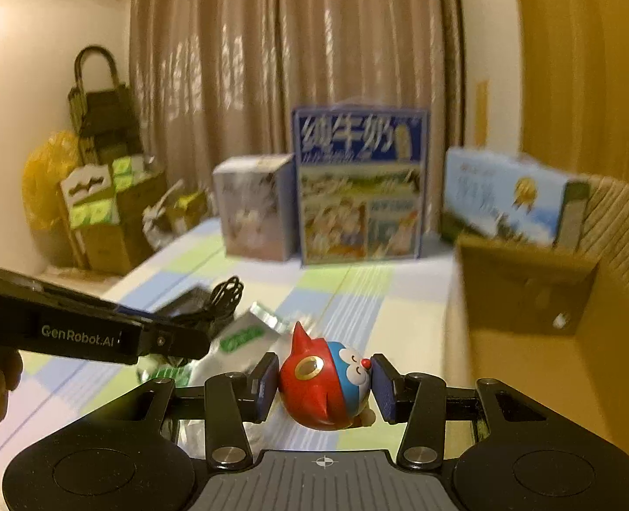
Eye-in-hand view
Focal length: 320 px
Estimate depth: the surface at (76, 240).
1.22 m
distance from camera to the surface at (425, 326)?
0.42 m
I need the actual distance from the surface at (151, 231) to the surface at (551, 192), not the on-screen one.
1.27 m
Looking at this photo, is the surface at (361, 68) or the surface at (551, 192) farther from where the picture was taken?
the surface at (361, 68)
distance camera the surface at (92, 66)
1.40 m
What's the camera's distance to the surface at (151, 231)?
1.18 m
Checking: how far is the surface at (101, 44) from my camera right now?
1.41 m
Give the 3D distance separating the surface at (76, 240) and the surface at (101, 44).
1.31 m
